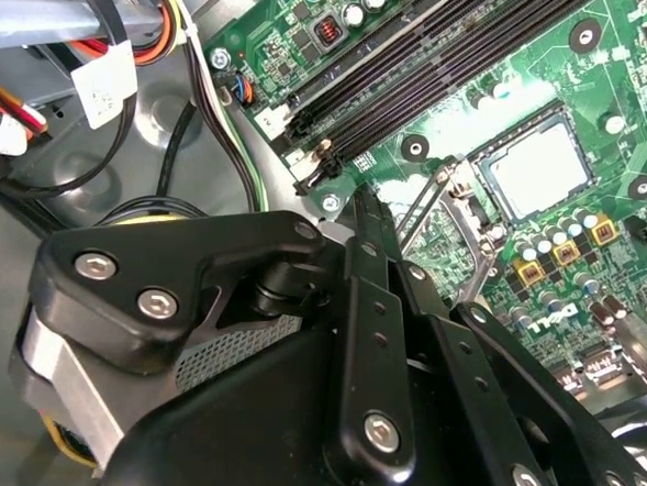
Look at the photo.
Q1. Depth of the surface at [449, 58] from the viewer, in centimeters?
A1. 16.3

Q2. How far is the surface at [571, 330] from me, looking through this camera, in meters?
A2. 0.230

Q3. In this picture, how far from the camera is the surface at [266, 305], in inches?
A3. 4.5

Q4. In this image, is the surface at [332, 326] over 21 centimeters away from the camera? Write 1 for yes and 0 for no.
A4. 0

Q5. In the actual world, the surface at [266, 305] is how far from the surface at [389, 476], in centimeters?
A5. 6.1

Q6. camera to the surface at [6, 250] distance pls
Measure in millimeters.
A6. 212

